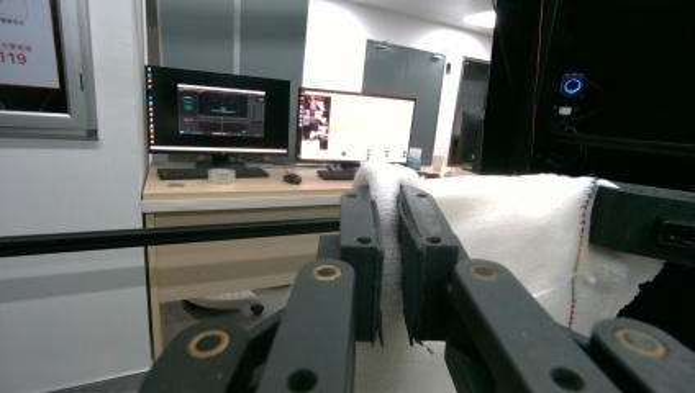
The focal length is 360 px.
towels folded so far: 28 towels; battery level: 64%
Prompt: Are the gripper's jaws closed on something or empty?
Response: They are closed on a piece of white fabric.

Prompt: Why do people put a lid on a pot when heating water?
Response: A lid keeps the heat in, so the water boils faster.

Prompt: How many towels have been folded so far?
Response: 28 towels

Prompt: What is the depth value of pixel <153, 252> (cm)? Reply in plain English.
Response: Along the camera's viewing axis, pixel <153, 252> is 123.1 centimetres out.

Prompt: The cloth located at <510, 238> and pixel <187, 202>: distance (cm)? Reply in plain English.
Response: A string stretched from the cloth located at <510, 238> to pixel <187, 202> would measure 122.4 centimetres.

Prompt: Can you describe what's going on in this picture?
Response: A dark gripper is pinching a piece of white fabric in the foreground, with more of the fabric draped to the right. Behind it is an office-like room with a light wooden desk, two monitors, keyboards and a mouse. There are pale walls and a grey door in the background.

Prompt: distance camera the cloth located at <510, 238>
Report lengths in cm. Reply in plain English.
Response: The photo places the cloth located at <510, 238> at a depth of 12.2 centimetres.

